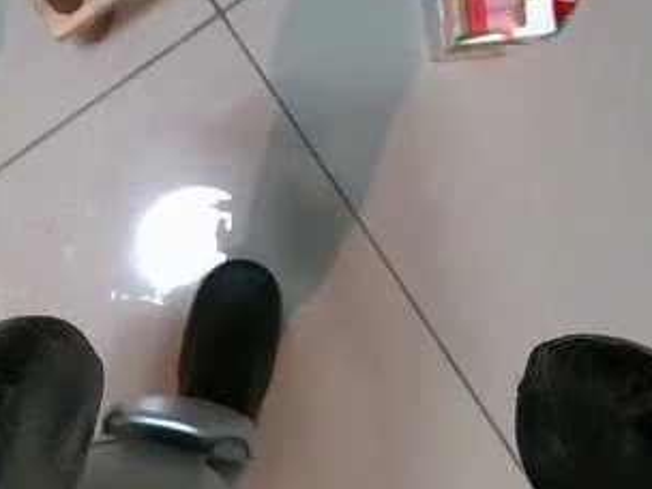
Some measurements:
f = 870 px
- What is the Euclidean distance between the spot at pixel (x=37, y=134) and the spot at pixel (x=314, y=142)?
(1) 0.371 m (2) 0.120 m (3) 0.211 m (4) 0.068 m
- 3
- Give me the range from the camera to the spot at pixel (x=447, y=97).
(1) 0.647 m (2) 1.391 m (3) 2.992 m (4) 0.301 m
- 1
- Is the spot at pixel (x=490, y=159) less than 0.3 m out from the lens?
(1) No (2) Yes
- 1
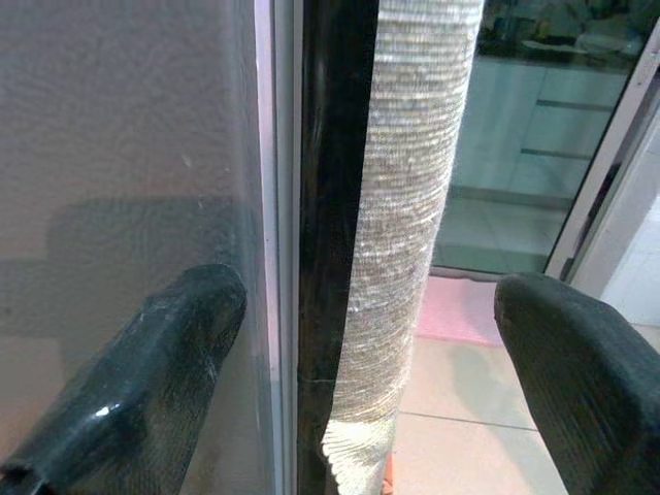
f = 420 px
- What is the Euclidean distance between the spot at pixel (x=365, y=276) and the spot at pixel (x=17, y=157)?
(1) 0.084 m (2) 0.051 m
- 1
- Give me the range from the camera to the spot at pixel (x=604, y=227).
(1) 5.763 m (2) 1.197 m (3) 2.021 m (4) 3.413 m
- 2
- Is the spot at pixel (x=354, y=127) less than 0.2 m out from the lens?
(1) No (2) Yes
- 2
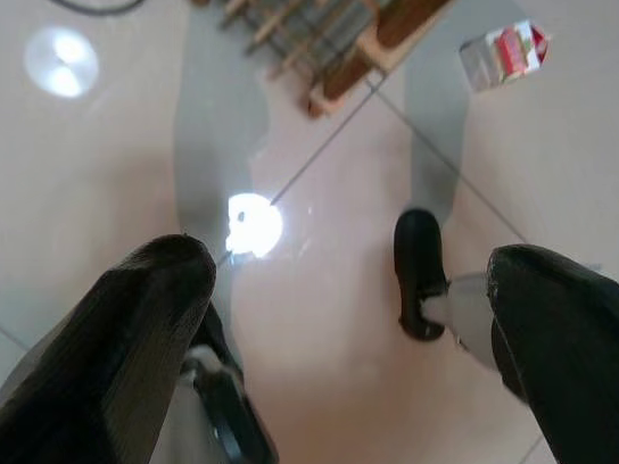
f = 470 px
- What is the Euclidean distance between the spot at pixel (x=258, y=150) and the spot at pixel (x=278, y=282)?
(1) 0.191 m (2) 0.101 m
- 1
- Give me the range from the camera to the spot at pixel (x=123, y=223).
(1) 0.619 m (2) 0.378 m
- 1
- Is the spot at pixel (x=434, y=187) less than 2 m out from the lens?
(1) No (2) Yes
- 2
